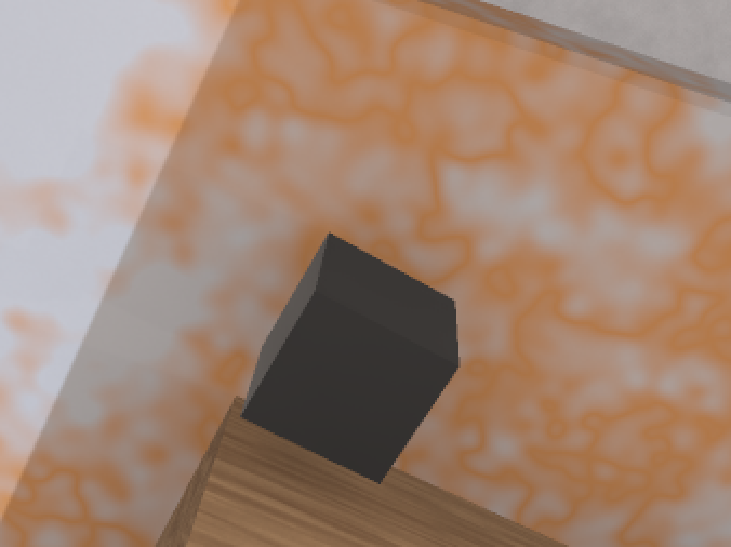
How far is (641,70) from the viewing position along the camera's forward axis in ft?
0.607

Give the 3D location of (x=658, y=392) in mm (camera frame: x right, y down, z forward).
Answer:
(57, 23, 202)

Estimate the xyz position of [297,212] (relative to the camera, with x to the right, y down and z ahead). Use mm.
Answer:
(-12, -11, 192)

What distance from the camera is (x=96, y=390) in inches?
8.18

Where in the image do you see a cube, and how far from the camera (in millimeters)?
[353,359], 173 millimeters

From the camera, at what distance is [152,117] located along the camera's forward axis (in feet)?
0.613

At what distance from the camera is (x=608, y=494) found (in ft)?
0.694

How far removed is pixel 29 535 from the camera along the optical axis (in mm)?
222

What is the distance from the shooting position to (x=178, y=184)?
19.1 cm

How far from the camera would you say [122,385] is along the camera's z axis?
207 millimetres

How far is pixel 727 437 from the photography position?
205 millimetres
